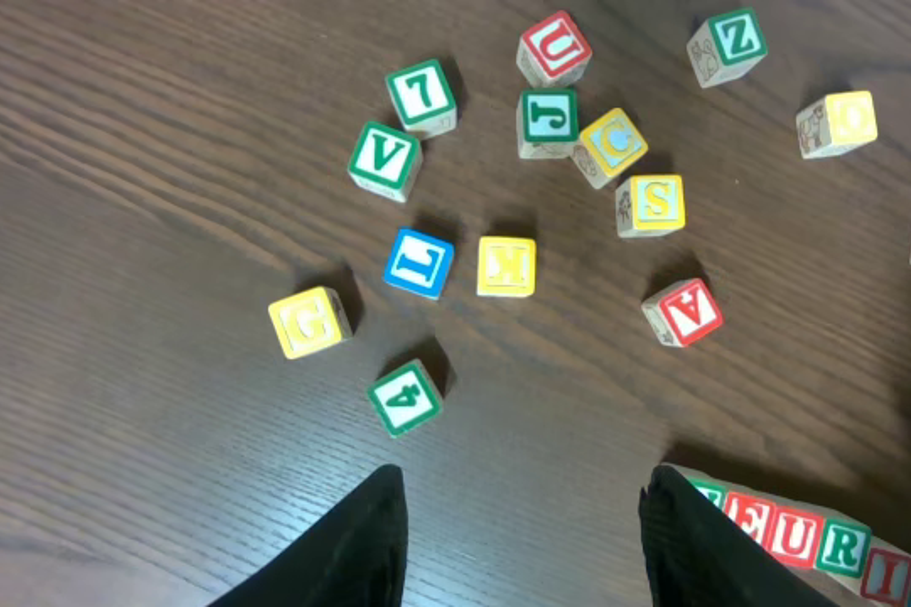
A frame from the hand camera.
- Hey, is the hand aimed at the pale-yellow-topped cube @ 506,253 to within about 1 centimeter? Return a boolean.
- False
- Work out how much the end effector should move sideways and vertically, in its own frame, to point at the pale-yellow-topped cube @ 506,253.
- 0.7 cm left, 3.3 cm down
